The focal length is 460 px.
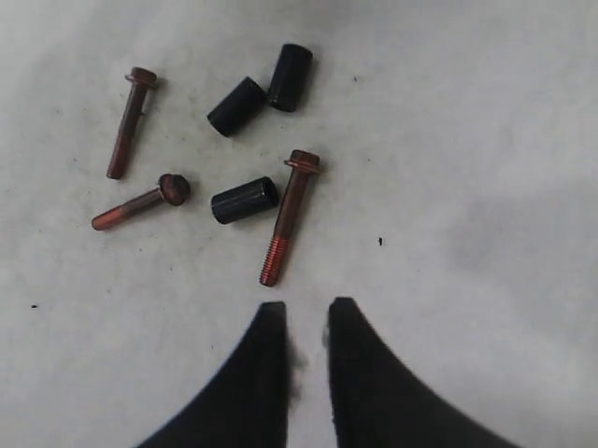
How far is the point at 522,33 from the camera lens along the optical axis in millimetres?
208

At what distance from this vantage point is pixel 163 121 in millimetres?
282

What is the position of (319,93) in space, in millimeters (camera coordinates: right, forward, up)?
(9, 244, 59)

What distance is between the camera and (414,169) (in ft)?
0.716

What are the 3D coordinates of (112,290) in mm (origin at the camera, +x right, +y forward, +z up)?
(-115, 279, -52)

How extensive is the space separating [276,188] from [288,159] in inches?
0.67

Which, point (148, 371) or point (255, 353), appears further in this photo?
point (148, 371)

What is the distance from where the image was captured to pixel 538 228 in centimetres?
19.4

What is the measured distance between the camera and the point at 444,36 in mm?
222

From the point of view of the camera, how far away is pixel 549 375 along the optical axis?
7.31 inches

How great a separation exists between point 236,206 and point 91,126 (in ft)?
0.438

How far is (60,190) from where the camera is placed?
1.007 ft

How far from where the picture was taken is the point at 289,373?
0.748 feet

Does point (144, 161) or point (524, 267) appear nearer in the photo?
point (524, 267)

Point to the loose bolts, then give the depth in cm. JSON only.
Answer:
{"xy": [291, 217], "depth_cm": 23.2}

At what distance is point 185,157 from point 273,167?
59 millimetres

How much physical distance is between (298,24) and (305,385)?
0.622ft
